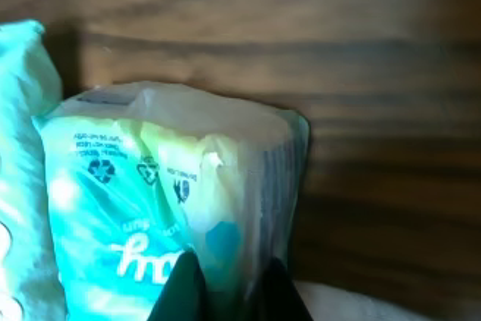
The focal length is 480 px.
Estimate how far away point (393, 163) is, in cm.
8.7
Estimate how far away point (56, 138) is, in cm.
9.1
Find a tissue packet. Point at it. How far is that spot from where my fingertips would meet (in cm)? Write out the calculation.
Where the fingertips would meet: at (247, 282), depth ≈ 9.5 cm
Tissue packet: at (175, 159), depth ≈ 8.2 cm
Ahead = object depth − fingertip depth = 8.2 − 9.5 = -1.3 cm
Right of the fingertips ≈ -1.2 cm
Down from the fingertips ≈ -2.6 cm
Distance = √(ahead² + right² + down²) = √((-1.3)² + (-1.2)² + (-2.6)²) = 3.1 cm
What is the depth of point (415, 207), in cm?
8.7
